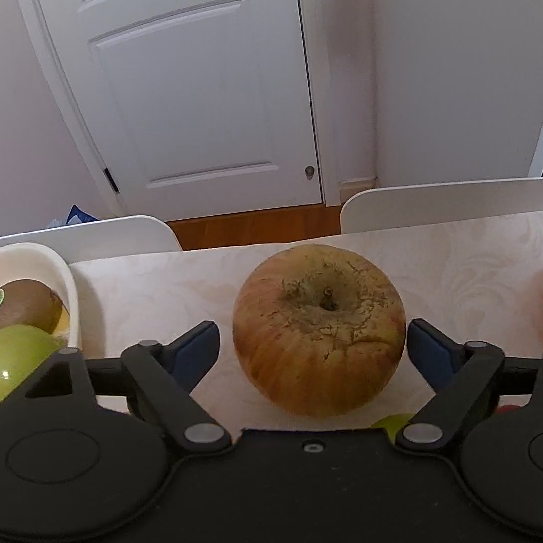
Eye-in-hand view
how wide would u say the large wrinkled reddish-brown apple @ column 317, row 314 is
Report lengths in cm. 6.3 centimetres
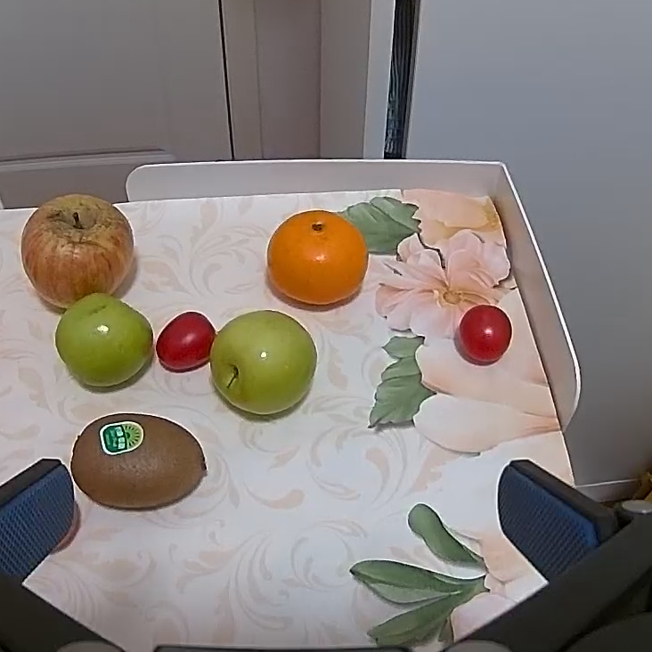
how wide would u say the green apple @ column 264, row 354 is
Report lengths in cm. 5.5 centimetres
